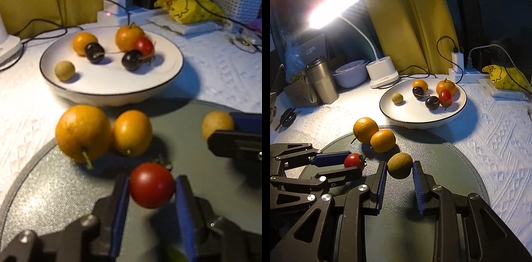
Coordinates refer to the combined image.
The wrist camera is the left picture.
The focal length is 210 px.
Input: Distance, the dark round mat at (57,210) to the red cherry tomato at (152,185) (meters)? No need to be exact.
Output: about 0.08 meters
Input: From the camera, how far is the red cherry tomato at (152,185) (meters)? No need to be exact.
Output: about 0.11 meters
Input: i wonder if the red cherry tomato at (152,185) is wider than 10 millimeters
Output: yes
